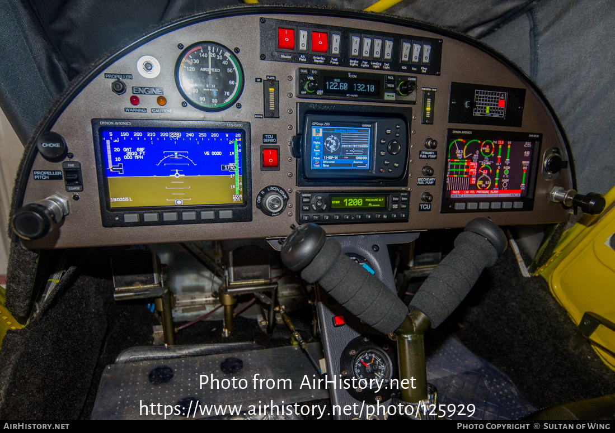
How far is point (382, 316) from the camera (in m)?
0.380
